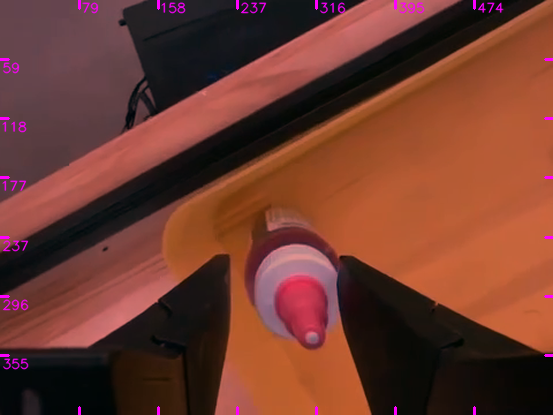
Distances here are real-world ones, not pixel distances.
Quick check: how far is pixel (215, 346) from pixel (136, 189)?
13 centimeters.
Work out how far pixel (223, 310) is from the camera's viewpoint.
9 centimeters.
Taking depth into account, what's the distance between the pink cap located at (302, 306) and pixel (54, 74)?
116 centimeters.
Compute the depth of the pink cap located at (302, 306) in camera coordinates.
10 centimeters.
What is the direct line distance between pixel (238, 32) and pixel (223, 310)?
50 centimeters.
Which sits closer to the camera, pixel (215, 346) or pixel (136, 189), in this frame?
Pixel (215, 346).
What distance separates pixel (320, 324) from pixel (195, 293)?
3 centimeters.
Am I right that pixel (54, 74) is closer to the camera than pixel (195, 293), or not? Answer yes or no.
No.
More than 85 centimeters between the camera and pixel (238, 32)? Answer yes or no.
No.
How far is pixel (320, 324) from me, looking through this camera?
9 centimeters.
